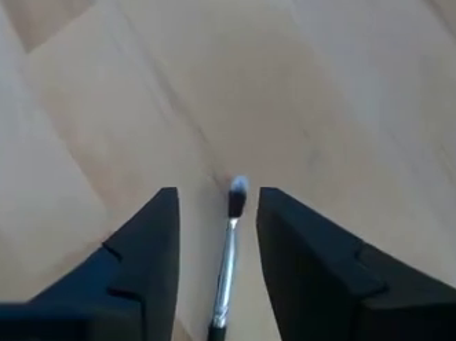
Measure the gap from the fingertips to the silver ferrule.
Roughly 5.0 centimetres
Compute the distance from the fingertips to the brush.
Roughly 4.0 centimetres
